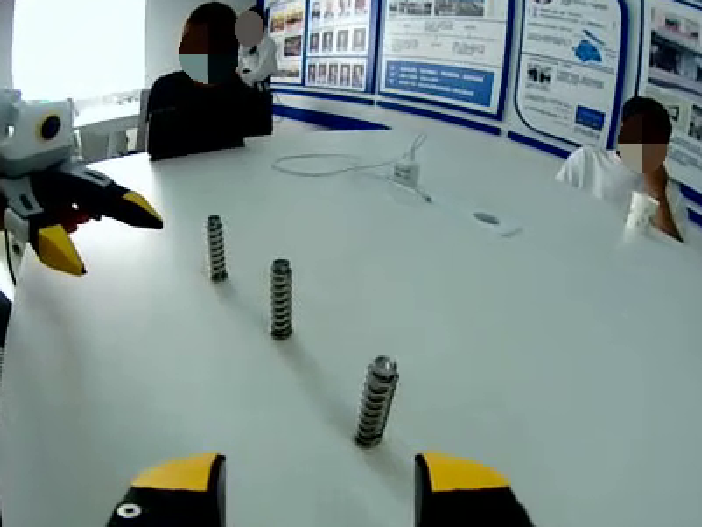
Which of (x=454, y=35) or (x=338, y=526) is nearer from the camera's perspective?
(x=338, y=526)

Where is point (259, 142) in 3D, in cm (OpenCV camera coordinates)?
(-22.2, -30.5, 86.9)

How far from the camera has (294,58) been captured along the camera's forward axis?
370.7 cm

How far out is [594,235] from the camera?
546 mm

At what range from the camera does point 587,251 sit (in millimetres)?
475

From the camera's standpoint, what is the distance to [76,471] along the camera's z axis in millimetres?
132

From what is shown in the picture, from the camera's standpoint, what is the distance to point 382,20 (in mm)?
2588

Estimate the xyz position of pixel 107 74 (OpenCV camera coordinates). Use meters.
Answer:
(-2.806, -2.315, 3.253)

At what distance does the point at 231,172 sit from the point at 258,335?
45.5 cm

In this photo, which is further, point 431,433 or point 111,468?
point 431,433

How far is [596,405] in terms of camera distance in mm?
214

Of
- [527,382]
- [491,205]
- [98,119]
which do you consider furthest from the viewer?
[98,119]

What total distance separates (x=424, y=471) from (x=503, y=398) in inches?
6.05

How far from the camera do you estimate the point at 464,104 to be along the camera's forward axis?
7.550 feet

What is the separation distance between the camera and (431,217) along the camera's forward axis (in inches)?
19.63

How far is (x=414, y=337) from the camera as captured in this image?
0.270 metres

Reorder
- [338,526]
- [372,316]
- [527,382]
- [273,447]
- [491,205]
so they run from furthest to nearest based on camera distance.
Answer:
[491,205], [372,316], [527,382], [273,447], [338,526]

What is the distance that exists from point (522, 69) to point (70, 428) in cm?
247.7

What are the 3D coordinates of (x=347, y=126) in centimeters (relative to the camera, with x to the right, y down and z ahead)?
(-1.8, -130.0, 335.0)

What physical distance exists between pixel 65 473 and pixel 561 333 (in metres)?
0.379

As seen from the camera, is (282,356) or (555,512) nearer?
(555,512)

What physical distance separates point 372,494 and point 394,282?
207 mm

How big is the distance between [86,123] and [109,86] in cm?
237.6
